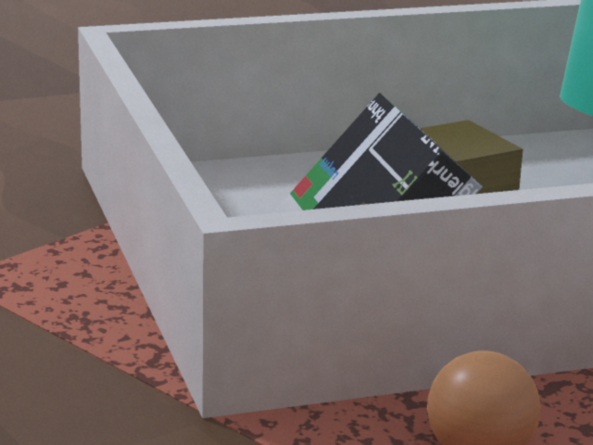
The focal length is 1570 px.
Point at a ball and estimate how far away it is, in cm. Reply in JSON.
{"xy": [484, 401], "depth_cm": 53.8}
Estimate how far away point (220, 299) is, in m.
0.567
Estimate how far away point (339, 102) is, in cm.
82.7
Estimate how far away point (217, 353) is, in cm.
57.5
